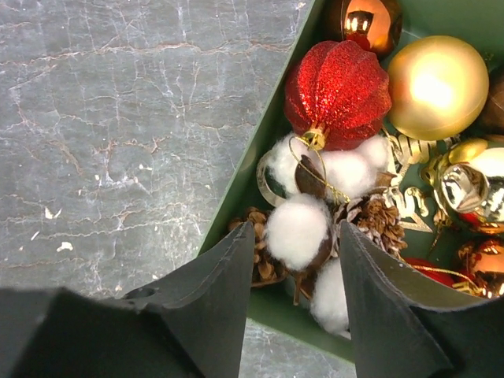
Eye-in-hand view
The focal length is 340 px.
Q1. If the column index for the glossy gold bauble near column 437, row 70 were accidentally copied from the white tuft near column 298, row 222, would it be too large or too small, with columns numbered left to right?
A1. Too small.

Q2. If this photo were printed on thin paper and viewed from the back against a light, which side would the glossy gold bauble near column 437, row 70 be on, left or right?
A2. Left.

Q3. If this image loads line by line from the top down, which of the glittery red bauble near column 337, row 94 or the white tuft appears on screen first?
A3. The glittery red bauble.

